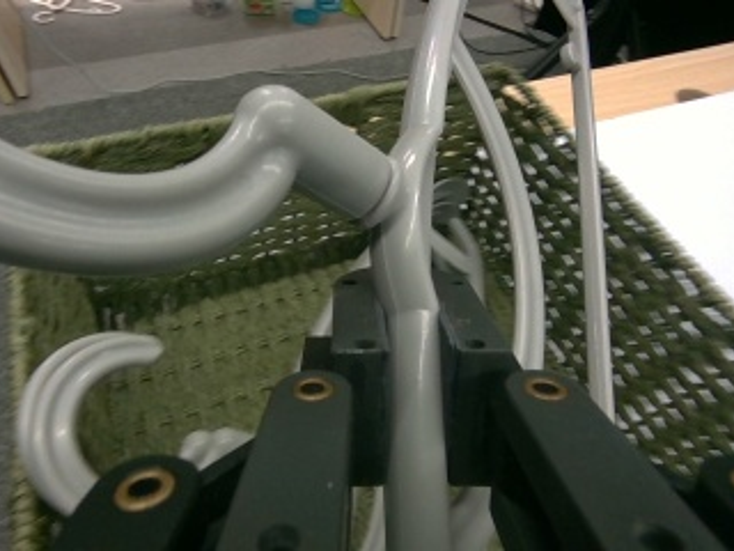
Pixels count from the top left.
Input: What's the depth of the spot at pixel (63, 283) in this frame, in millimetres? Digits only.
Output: 228
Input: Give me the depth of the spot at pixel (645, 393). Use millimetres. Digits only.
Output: 243
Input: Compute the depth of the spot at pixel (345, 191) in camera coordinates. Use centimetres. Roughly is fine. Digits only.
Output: 9
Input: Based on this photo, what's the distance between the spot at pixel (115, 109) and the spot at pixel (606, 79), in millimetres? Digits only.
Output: 1345
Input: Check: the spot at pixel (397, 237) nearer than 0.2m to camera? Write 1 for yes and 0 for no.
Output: 1
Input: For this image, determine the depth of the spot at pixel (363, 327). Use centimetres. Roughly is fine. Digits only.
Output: 9
